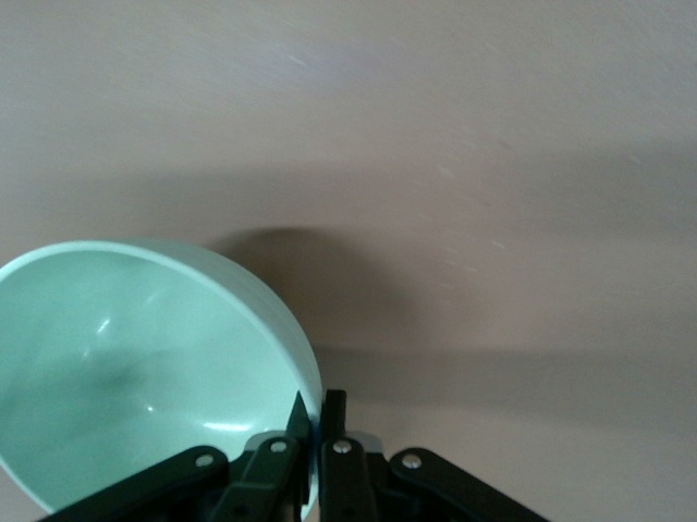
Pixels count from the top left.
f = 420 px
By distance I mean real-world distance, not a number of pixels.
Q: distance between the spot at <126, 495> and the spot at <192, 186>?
It comes to 13 cm.
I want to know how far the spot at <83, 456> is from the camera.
Maybe 18 cm.
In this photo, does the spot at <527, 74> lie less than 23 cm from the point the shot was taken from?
Yes
